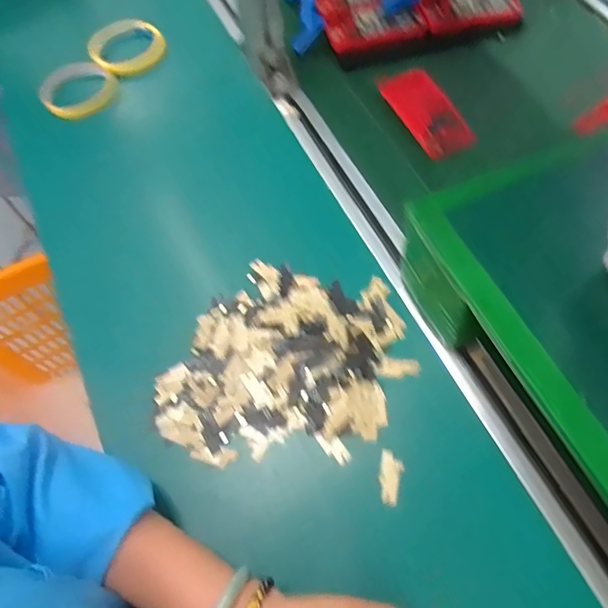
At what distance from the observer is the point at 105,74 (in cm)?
69.8

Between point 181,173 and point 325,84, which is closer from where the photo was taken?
point 325,84

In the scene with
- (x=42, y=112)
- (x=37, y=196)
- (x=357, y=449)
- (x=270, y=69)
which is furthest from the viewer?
(x=37, y=196)

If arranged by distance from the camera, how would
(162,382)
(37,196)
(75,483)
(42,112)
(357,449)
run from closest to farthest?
(75,483) → (162,382) → (357,449) → (42,112) → (37,196)

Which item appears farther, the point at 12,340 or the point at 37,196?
the point at 37,196

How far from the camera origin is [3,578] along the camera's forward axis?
25.3 centimetres

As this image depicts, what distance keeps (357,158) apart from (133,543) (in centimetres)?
53.1

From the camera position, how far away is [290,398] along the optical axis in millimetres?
435

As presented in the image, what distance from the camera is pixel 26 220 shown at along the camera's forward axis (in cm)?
111.9

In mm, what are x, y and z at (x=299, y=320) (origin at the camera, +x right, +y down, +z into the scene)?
(-2, 19, 477)

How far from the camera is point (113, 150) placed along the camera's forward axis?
1.229m

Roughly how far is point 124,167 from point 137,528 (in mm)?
1103

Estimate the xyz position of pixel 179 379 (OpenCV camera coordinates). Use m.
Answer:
(-0.109, 0.070, 0.454)

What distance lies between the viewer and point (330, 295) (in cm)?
48.1

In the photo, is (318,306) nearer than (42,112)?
Yes

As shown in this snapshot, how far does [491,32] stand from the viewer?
0.653 metres

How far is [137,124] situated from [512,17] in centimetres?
83.1

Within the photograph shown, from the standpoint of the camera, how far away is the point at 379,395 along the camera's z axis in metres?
0.435

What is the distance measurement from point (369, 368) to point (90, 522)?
0.246m

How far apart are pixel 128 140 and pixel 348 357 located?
986 millimetres

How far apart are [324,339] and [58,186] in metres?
1.042

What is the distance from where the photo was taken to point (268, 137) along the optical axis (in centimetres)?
122.2

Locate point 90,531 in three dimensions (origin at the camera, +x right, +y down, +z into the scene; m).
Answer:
(-0.146, 0.158, 0.342)
